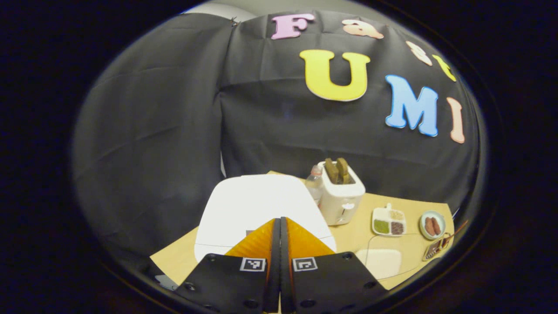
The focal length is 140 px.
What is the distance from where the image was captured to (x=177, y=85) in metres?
0.508

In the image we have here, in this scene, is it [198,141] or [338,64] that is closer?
[338,64]

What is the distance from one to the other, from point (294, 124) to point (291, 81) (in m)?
0.267

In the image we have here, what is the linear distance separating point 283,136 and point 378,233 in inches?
27.69

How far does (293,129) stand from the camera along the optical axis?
2.381 ft

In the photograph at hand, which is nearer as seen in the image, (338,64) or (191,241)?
(191,241)

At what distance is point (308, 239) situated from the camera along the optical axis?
0.319 ft

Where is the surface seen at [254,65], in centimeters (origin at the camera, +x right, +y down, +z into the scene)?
(-14.4, -62.8, 64.4)

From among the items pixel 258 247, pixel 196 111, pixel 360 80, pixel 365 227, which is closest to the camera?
pixel 258 247

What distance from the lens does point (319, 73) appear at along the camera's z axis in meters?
0.546

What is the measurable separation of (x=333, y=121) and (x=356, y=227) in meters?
0.553

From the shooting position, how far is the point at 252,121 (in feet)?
2.582

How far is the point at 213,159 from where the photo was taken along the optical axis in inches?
34.51

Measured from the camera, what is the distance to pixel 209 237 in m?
0.141

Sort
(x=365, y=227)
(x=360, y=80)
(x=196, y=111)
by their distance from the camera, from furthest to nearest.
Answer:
(x=196, y=111)
(x=360, y=80)
(x=365, y=227)

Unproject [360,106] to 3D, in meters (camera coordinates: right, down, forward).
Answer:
(0.389, -0.283, 0.539)

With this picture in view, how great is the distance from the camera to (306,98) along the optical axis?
634 millimetres

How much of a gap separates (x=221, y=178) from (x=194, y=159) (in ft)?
0.953

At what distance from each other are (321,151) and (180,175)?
821mm

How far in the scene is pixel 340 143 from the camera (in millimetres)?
658

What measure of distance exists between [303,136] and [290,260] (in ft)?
2.292

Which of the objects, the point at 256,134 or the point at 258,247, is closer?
the point at 258,247

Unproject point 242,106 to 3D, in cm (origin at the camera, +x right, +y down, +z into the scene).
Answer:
(-22.4, -36.2, 78.4)
